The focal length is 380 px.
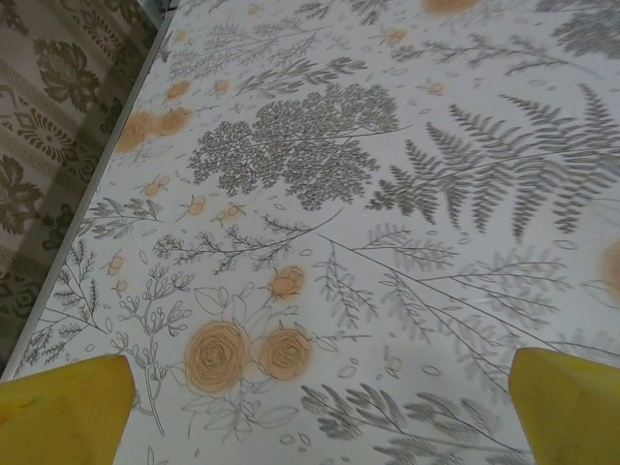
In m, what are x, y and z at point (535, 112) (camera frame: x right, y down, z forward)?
(0.131, -0.071, 0.221)

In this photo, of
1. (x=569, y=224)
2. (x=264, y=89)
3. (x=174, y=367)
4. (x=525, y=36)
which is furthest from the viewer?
(x=264, y=89)

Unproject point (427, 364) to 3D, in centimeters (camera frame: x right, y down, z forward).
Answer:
(5.4, 6.2, 17.6)

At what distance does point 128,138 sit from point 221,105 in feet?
0.291

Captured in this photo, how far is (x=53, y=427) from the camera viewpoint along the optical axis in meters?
0.069

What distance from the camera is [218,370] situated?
20.4 centimetres

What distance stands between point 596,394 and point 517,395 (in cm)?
2.7

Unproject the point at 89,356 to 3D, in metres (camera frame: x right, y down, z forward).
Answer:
(-0.139, 0.077, 0.233)

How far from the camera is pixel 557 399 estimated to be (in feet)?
0.251

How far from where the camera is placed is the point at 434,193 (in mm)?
216

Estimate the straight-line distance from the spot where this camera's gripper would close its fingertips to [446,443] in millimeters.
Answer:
103

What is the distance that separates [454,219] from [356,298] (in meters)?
0.069

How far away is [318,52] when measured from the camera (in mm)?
303

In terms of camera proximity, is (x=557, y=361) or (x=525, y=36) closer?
(x=557, y=361)

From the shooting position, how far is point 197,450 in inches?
7.41

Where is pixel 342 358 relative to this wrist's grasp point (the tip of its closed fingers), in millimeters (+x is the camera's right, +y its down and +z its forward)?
(13, 29, 95)

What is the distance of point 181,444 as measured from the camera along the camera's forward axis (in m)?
0.192

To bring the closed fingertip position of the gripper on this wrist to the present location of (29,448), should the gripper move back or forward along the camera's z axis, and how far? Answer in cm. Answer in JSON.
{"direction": "back", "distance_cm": 3.0}

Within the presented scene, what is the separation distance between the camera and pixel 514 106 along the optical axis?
0.745ft

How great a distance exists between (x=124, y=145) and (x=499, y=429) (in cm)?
32.9

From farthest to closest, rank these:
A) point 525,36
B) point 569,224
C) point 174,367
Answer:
1. point 525,36
2. point 174,367
3. point 569,224

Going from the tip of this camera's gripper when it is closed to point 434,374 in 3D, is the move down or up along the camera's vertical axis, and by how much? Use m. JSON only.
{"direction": "down", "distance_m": 0.031}

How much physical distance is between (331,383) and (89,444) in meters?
0.123

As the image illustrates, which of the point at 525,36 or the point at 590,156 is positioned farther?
the point at 525,36

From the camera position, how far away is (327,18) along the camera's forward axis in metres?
0.320

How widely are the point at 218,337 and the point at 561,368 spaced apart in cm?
17.5

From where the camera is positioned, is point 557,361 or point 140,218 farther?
point 140,218
